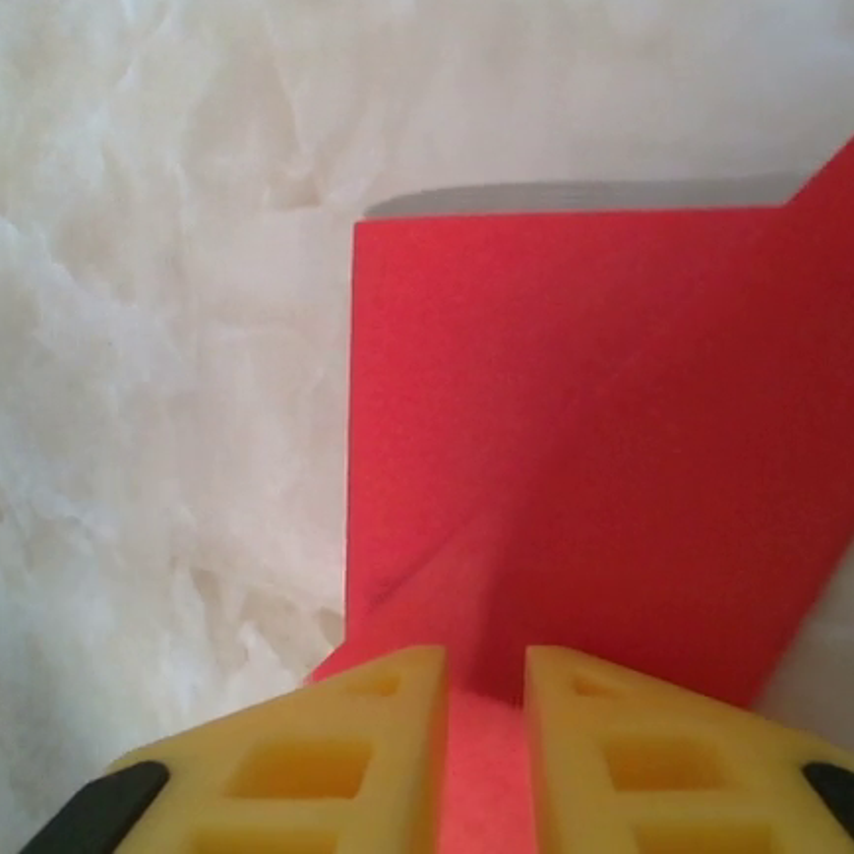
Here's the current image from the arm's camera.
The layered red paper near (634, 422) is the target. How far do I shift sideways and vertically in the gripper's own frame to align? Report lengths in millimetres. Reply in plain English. Aligning the claw with the layered red paper near (634, 422) in the gripper frame takes 16 millimetres right and 32 millimetres up.
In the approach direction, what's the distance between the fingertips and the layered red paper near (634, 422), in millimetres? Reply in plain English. Depth-wise, along the approach, the layered red paper near (634, 422) lies in front of the fingers by 7 millimetres.
